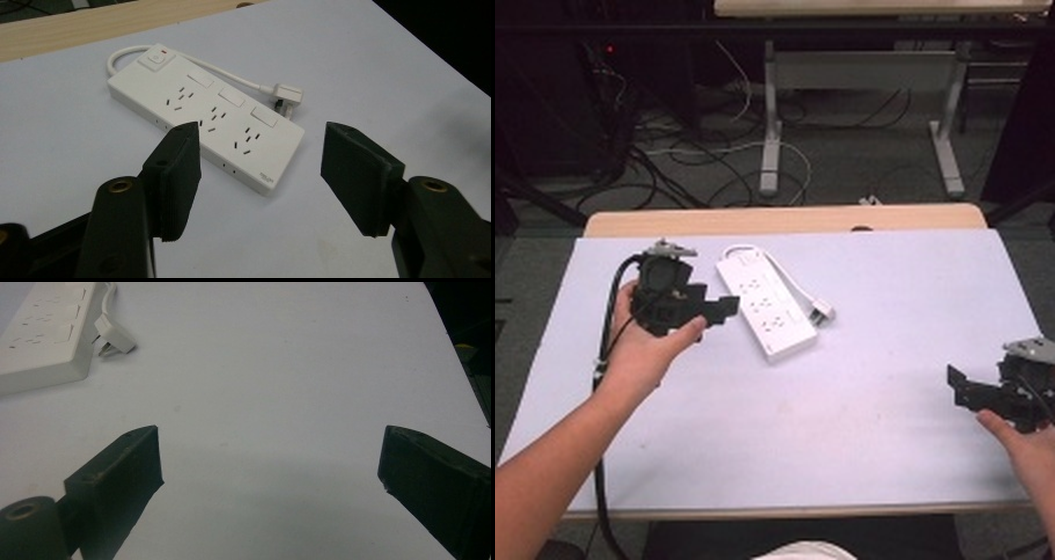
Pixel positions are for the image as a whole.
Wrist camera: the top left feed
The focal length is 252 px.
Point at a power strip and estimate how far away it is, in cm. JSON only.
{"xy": [209, 116], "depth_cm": 27.1}
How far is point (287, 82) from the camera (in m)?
0.338
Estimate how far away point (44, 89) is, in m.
0.281
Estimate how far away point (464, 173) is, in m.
0.321
